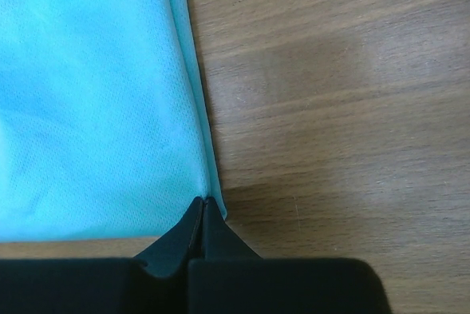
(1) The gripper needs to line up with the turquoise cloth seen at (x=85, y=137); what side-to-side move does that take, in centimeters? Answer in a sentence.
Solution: That's 6.2cm left.
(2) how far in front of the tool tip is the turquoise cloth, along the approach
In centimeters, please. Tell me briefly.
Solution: Close to 3.5cm.
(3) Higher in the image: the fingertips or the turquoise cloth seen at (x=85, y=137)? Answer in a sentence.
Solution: The turquoise cloth seen at (x=85, y=137) is higher in the image.
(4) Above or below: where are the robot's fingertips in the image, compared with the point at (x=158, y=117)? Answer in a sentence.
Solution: The robot's fingertips appear below the point at (x=158, y=117) in the image.
